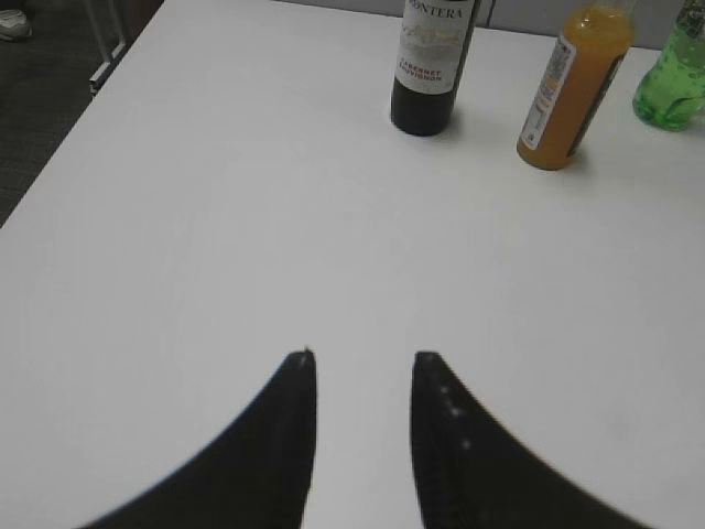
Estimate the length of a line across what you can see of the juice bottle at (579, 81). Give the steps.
Physical span ≈ 5.3 cm
Opposite edges: (547, 65), (605, 94)
Span in the image = √((605 − 547)² + (94 − 65)²) = 65 px
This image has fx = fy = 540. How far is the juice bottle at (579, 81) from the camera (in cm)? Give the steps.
Distance = focal length × physical span / span in the image = 540 × 5.3 / 65 = 44.0 cm
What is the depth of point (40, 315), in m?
0.394
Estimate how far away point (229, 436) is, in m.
0.083
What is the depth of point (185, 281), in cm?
41.8
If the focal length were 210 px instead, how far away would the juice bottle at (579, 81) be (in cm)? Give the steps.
Distance = focal length × physical span / span in the image = 210 × 5.3 / 65 = 17.1 cm
